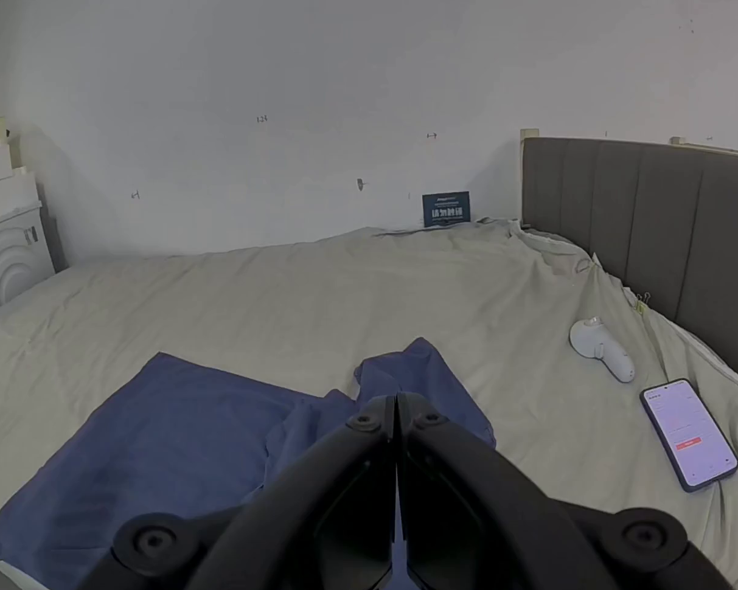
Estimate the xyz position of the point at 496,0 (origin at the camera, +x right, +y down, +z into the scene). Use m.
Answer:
(0.444, -1.052, 0.872)

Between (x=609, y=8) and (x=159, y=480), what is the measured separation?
74.08 inches

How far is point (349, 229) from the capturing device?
4.137 feet

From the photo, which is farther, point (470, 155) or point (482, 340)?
point (470, 155)

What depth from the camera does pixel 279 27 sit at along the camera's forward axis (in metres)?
0.959

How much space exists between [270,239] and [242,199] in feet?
0.618

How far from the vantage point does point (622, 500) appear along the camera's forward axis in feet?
0.805

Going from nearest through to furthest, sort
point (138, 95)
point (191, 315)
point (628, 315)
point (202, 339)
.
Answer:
point (628, 315) < point (202, 339) < point (191, 315) < point (138, 95)

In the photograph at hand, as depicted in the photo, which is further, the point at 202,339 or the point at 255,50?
the point at 255,50

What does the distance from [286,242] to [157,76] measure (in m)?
0.883

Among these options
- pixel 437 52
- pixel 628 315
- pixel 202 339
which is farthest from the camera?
pixel 437 52

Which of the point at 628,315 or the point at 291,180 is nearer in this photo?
the point at 628,315

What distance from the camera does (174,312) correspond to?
2.470 ft

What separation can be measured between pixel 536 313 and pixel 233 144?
1.154 meters

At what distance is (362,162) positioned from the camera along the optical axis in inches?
45.73

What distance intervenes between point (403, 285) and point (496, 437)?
0.432 metres

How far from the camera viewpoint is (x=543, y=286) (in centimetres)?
62.6

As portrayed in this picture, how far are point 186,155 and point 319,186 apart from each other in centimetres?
55.8

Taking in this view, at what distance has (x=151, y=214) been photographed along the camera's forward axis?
1265 millimetres

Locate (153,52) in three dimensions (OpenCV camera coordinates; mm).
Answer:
(-902, -922, 980)

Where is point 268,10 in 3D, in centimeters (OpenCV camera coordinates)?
(-39.5, -100.0, 92.8)

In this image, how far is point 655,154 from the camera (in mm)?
408

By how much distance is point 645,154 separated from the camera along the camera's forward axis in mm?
436
